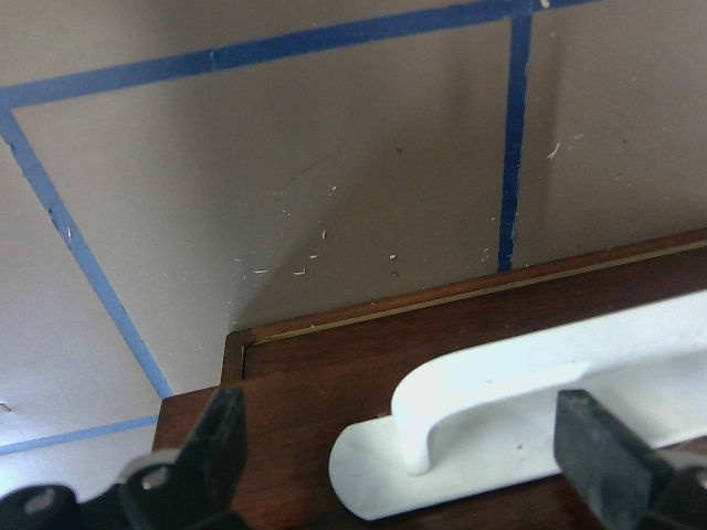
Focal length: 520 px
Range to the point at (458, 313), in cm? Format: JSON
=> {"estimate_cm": 31.5}
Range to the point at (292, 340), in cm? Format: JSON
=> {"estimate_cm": 31.7}
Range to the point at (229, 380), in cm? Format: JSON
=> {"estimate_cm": 29.9}
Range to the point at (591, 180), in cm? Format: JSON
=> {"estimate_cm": 30.0}
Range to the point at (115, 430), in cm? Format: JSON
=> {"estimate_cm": 37.5}
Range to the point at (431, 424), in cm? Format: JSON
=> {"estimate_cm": 15.8}
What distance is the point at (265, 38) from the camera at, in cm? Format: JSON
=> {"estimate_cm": 22.7}
